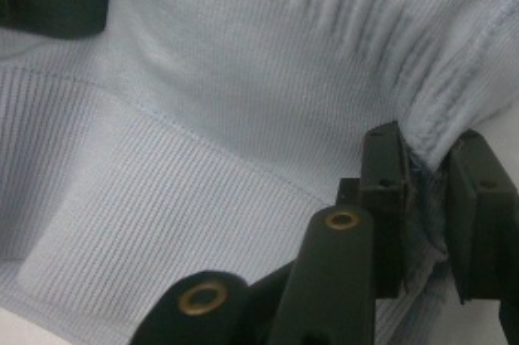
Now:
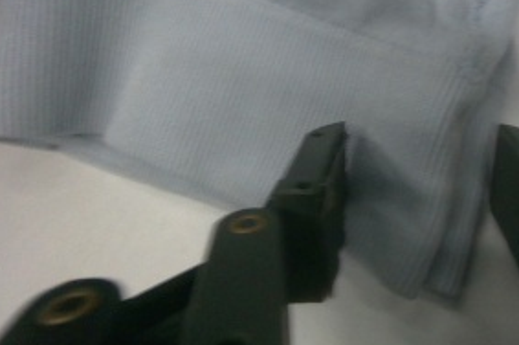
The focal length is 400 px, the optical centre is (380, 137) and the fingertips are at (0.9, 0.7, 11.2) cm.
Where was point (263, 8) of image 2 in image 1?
[183, 103]
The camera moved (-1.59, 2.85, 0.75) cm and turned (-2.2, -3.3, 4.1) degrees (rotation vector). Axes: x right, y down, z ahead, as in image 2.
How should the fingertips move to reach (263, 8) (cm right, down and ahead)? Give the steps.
Match in image 1: (183, 103)
Lens distortion: small
Corrected for the turn = (183, 103) rotated by (2.2, 3.3, -4.1) degrees = (208, 102)
Shift in y = 102 − 8 = 94 px
Pixels from centre = 102 − 137 = -35 px
Depth = (focal length × move down − pixels from centre × move ahead) / shift = (400 × 2.85 − (-35) × 0.75) / 94 = (1140 − (-26.25)) / 94 = 1166.25 / 94 = 12.4 cm
Right of the camera = (x − centre x) × depth / focal length = (263 − 380) × 12.4 / 400 = -3.6 cm
Down from the camera = (y − centre y) × depth / focal length = (8 − 137) × 12.4 / 400 = -4.0 cm
From the fingertips = (right, down, depth) − fingertips = (-3.6, -4.0, 12.4) − (0.9, 0.7, 11.2) = (-4.5, -4.7, 1.2) cm
Between the fingers? no
